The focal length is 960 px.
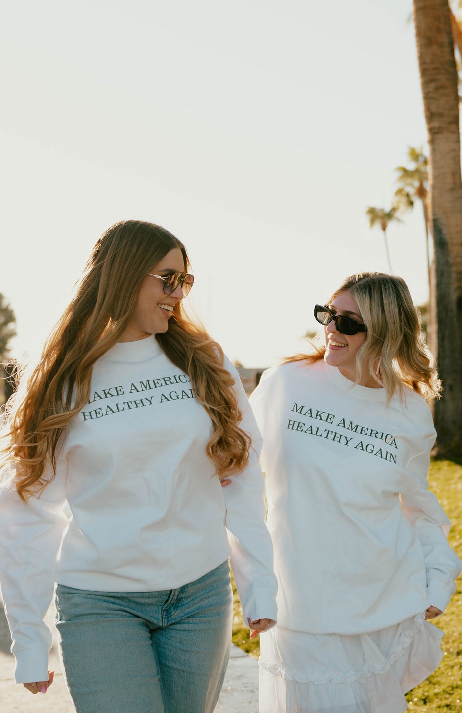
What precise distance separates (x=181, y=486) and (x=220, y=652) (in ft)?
1.68

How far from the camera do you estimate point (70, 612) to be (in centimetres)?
271

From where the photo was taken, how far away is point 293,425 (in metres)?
3.01

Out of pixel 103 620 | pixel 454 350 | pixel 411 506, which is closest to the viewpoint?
pixel 103 620

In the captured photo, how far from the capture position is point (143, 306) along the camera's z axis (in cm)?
294

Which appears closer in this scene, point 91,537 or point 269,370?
point 91,537

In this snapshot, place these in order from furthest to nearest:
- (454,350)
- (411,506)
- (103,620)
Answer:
(454,350)
(411,506)
(103,620)

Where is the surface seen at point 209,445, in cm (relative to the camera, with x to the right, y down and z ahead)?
(-6, 26, 281)

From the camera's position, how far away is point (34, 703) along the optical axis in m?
5.23

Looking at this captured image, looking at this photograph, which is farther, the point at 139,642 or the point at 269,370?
the point at 269,370

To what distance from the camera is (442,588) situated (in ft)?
9.95

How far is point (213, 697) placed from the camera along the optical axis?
2886 mm

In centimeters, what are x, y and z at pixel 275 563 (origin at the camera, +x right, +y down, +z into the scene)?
(14, 65, 305)

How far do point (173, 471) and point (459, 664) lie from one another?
352 centimetres

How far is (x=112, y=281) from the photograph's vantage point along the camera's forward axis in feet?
9.58

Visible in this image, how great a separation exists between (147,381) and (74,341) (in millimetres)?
260

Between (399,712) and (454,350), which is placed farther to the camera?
(454,350)

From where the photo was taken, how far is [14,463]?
280 centimetres

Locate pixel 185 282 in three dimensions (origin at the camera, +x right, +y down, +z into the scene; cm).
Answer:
(-14, -24, 304)

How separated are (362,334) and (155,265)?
2.35ft

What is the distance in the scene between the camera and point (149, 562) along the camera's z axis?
107 inches

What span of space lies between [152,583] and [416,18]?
9.90 meters

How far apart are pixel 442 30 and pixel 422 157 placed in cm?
3673
